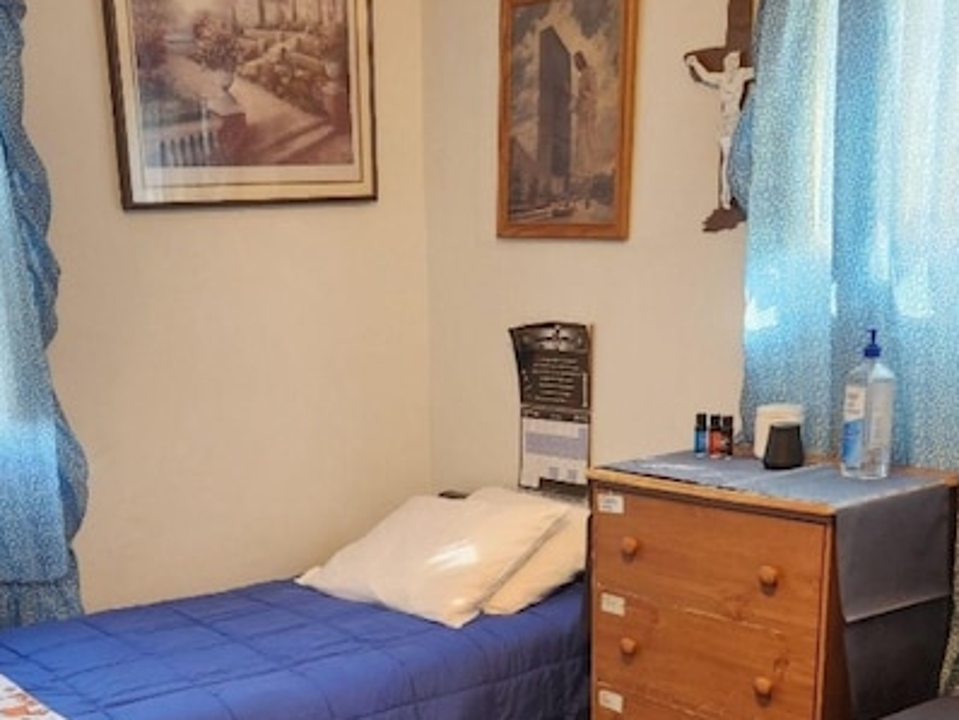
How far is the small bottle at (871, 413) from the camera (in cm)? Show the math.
Edges: (874, 328), (863, 478)
True size ≈ 27.9 cm
Apparent size = √((874 − 863)² + (478 − 328)²) = 150 px
Focal length ≈ 1160 px
Distance from the camera = focal length × true size / apparent size = 1160 × 27.9 / 150 = 215.8 cm
